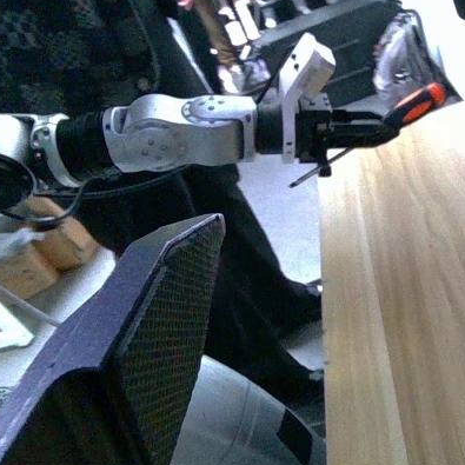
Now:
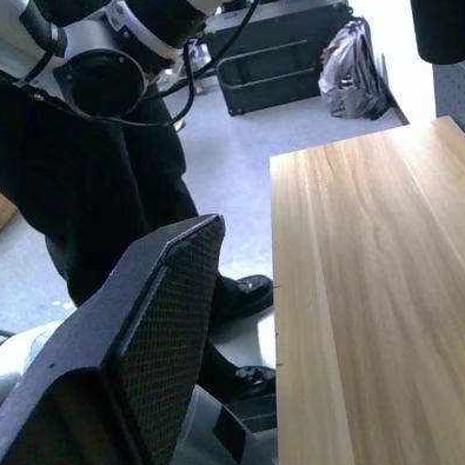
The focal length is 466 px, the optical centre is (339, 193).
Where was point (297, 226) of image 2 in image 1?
[345, 218]
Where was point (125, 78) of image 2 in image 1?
moved
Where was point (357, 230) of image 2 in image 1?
[407, 216]
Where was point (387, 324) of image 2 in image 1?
[442, 312]
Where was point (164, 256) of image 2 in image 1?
on the gripper
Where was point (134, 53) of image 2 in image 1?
moved
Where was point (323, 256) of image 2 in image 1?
[372, 245]
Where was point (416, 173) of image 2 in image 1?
out of view
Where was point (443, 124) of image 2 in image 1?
out of view
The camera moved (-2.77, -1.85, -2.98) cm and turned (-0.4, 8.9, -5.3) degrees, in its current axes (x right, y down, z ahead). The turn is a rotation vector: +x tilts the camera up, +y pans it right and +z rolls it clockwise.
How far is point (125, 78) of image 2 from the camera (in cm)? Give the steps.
In image 1: it moved, so can't triangulate
Estimated depth ~ 37.0 cm
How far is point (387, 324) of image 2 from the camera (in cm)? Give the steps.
In image 1: (442, 312)
Lens distortion: small
With the camera's turn undone = (442, 312) rotated by (0.4, -8.9, 5.3) degrees = (357, 312)
Shift in x = 357 - 387 = -30 px
Pixels from centre = 357 - 339 = 18 px
Depth = (focal length * move right - pixels from centre * move ahead) / shift = (466 * (-2.77) - 18 * (-2.98)) / (-30) = (-1290.82 - (-53.64)) / (-30) = -1237.18 / (-30) = 41.2 cm
